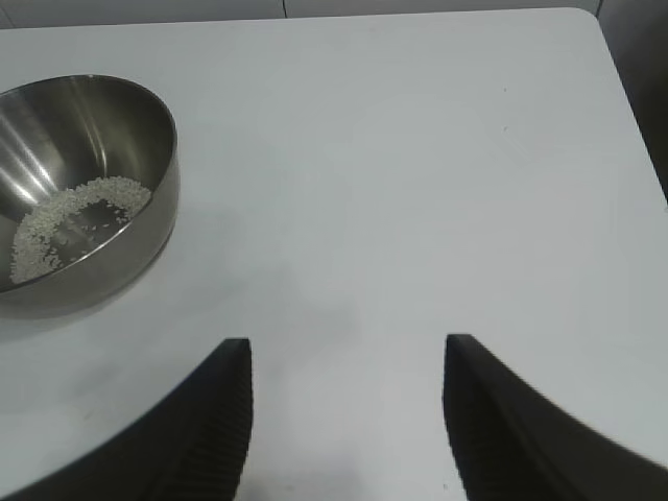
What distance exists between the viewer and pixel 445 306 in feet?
1.245

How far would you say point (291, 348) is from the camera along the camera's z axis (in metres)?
0.366

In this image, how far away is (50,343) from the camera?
1.247 ft

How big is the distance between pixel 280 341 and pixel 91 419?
0.127m

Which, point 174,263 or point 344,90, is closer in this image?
point 174,263

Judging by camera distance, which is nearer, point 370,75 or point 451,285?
point 451,285

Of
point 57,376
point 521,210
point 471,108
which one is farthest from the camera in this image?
point 471,108

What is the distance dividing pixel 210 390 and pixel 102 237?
0.393 meters

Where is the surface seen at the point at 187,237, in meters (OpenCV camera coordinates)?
(-0.122, -0.001, 0.436)

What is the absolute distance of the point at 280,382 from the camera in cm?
35.0

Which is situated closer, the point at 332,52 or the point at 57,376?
the point at 57,376

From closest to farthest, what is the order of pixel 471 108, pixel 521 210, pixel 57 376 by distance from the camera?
1. pixel 57 376
2. pixel 521 210
3. pixel 471 108

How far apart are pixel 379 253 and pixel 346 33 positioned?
326 mm

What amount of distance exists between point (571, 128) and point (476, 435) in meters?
0.456

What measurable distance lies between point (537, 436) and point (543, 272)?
0.337 m

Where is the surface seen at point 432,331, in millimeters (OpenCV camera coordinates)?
(65, 64, 367)

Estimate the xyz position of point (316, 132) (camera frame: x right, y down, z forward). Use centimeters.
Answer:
(-2.0, -10.2, 51.2)

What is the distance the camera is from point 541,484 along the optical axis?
69 millimetres

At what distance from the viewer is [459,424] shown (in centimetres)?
10.8

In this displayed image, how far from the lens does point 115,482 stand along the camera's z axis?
6.7 centimetres

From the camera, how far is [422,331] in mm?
368

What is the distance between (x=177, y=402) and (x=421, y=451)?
259 millimetres

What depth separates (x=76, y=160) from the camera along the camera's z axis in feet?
1.526
